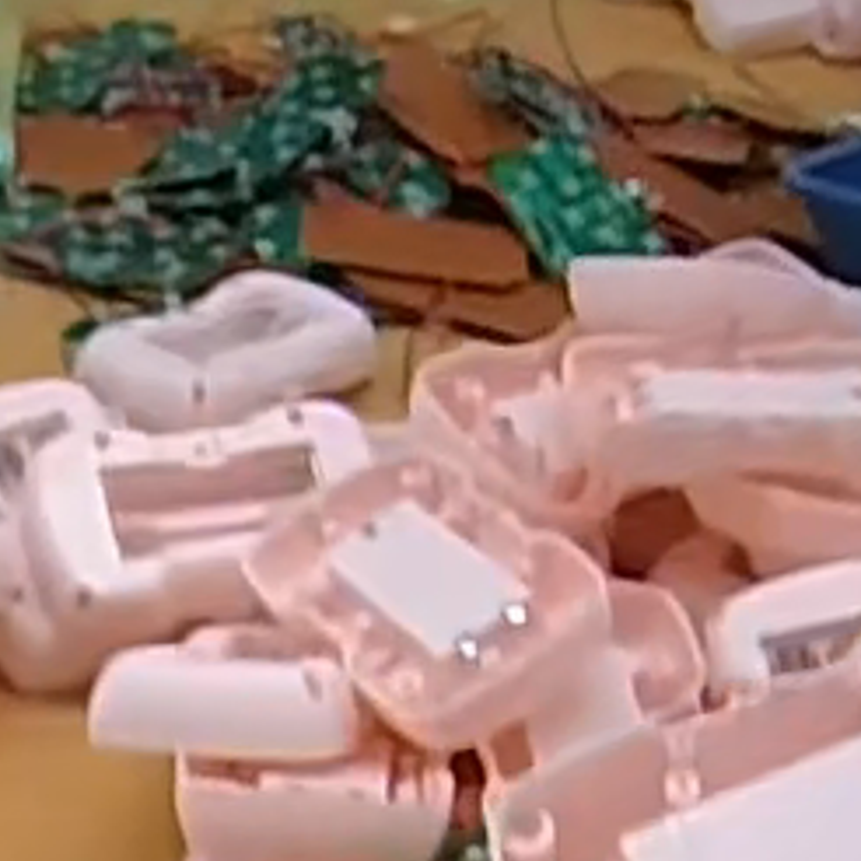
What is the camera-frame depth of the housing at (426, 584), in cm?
44.7
